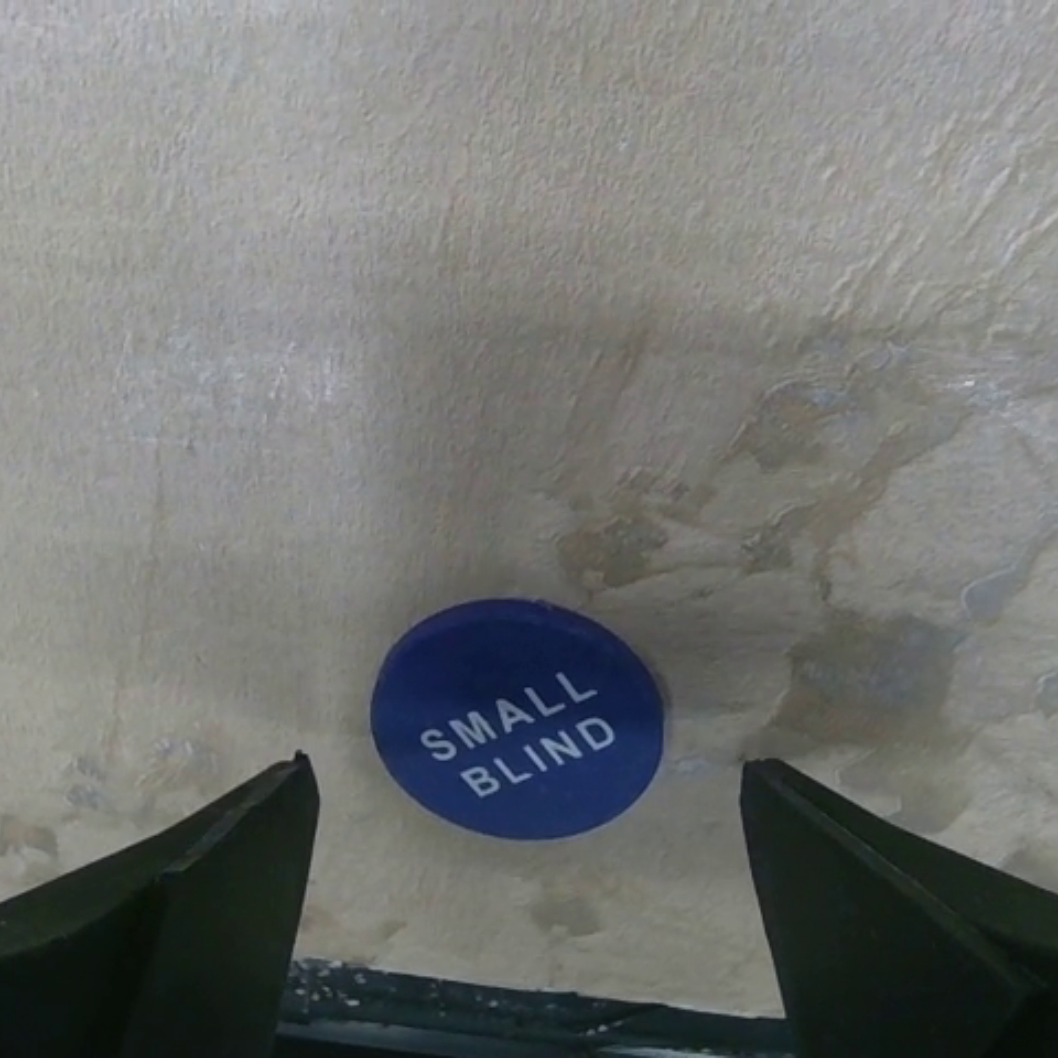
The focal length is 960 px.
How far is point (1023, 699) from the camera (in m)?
0.147
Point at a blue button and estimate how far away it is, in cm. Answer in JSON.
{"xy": [516, 699], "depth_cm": 15.2}
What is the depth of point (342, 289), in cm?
12.5
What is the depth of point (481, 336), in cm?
12.7
